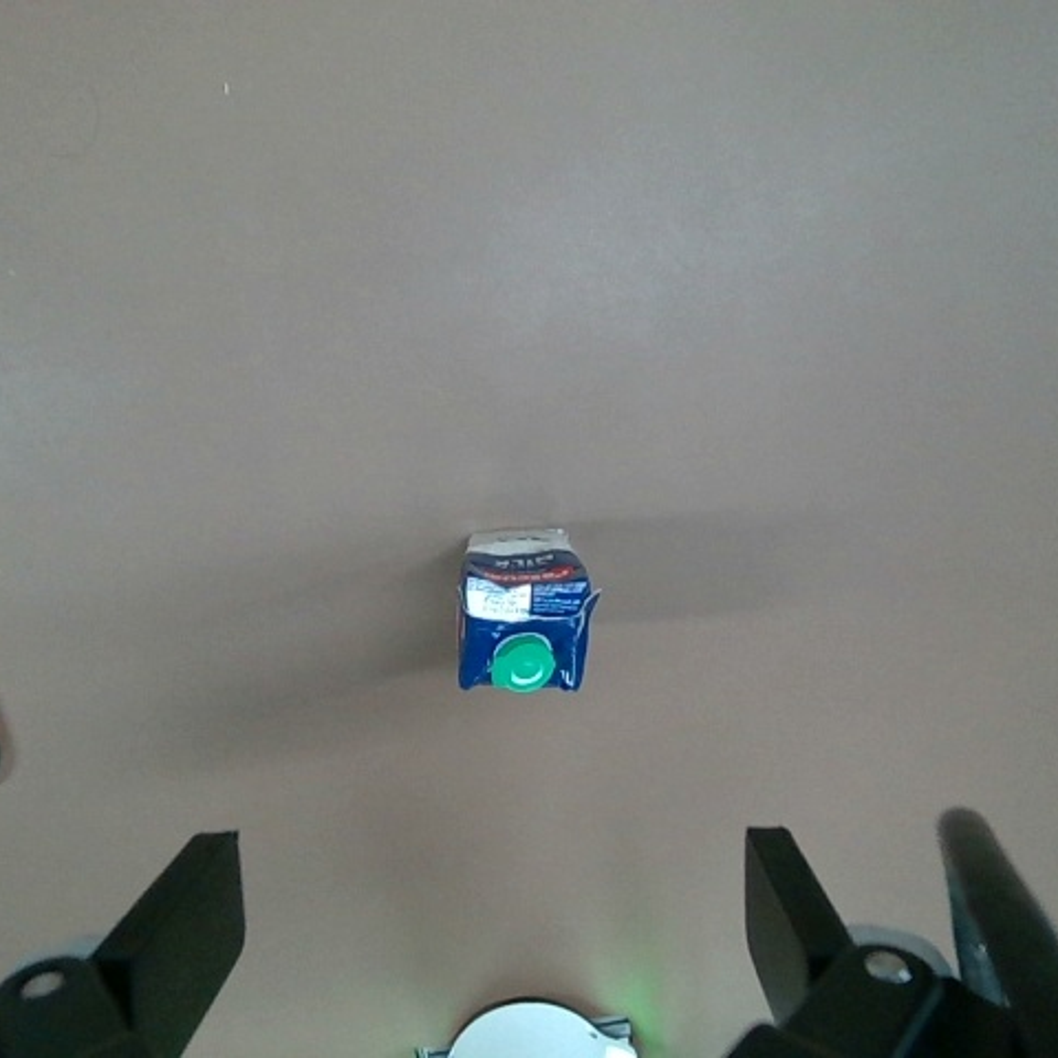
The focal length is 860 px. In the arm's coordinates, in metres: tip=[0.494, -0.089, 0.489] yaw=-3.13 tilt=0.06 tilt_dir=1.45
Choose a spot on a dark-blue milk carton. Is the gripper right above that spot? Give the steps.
Dark-blue milk carton: pixel (527, 594)
Spot straight below the gripper: (533, 498)
Gap right in the picture ≈ 0.000 m
Gap up in the picture ≈ -0.024 m
Picture right, in the arm's axes = (cos(yaw), sin(yaw)) = (cos(-3.13), sin(-3.13)) = (-1.000, -0.012)
Picture up, in the arm's axes = (-sin(yaw), cos(yaw)) = (0.012, -1.000)
Move = gap right × picture right + gap up × picture up = 0.000 × (-1.000, -0.012) + (-0.024) × (0.012, -1.000) = (0.000, 0.024) m
New position = tip + move = (0.494, -0.089) + (0.000, 0.024) = (0.494, -0.065) m
Length of the move = √(0.000² + 0.024²) = 0.024 m
Lined up (within 0.02 m)? 0.024 ≥ 0.02, so no
